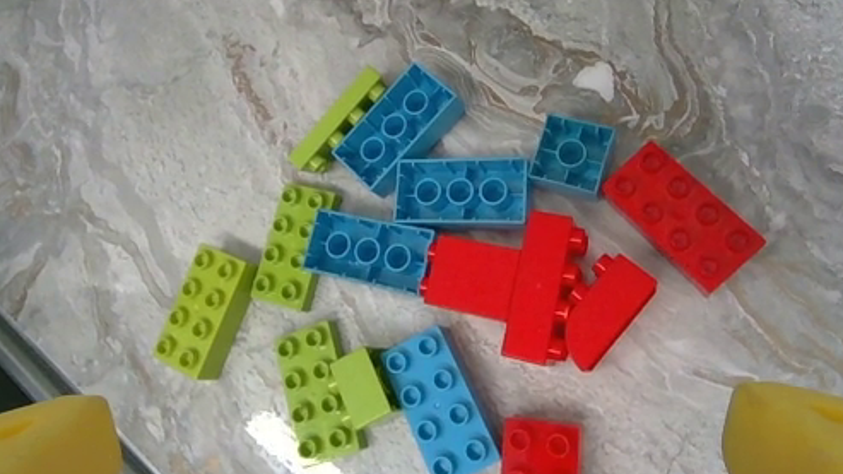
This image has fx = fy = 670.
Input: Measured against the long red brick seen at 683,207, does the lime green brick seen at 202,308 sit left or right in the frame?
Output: left
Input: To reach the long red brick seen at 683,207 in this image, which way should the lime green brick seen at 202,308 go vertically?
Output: up
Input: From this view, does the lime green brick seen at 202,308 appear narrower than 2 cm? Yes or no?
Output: no
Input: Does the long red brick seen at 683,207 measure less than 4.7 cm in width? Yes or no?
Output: yes
